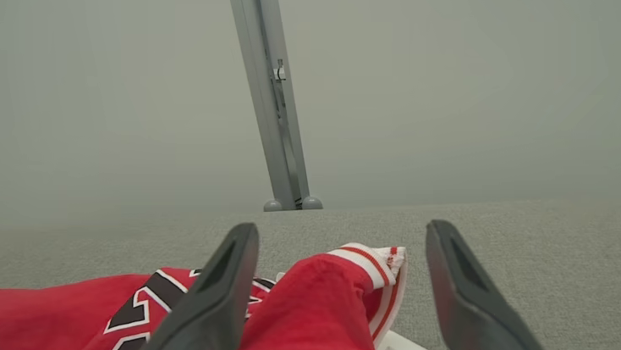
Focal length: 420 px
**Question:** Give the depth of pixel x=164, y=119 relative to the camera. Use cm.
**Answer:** 80.9 centimeters

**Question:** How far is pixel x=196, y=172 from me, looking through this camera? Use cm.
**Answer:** 84.6 centimeters

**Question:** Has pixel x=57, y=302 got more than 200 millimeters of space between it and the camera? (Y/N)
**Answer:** Y

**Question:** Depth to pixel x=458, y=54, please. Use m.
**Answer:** 0.659 meters

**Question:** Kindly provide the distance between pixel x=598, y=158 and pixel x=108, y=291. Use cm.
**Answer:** 74.0 centimeters

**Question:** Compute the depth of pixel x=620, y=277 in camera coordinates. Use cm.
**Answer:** 31.8 centimeters

